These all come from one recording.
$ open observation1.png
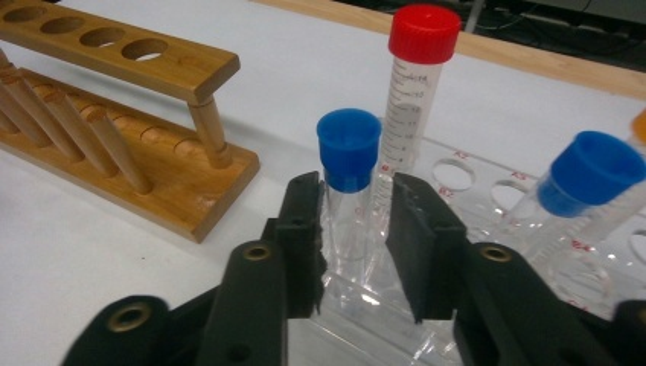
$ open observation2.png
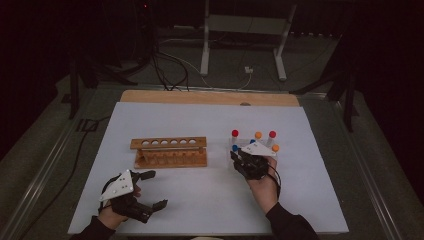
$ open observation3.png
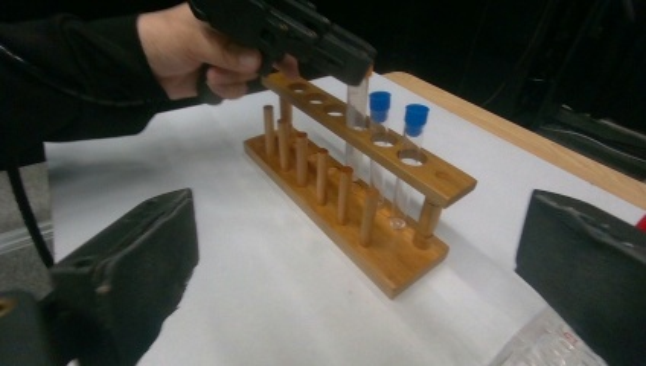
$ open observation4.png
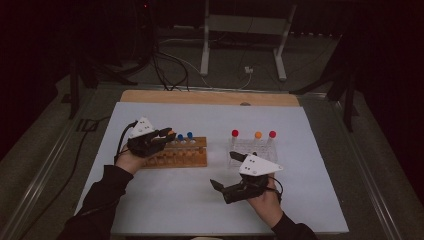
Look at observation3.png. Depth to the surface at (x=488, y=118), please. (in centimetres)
around 53 cm
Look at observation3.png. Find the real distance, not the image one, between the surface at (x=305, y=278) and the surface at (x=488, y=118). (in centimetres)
around 43 cm
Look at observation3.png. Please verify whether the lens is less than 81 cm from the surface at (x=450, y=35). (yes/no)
no
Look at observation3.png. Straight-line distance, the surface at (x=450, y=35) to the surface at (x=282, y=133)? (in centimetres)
around 142 cm
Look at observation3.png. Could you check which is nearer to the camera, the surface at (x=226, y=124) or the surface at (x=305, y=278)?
the surface at (x=305, y=278)
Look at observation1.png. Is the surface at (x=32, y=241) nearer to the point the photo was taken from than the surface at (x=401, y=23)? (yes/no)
no
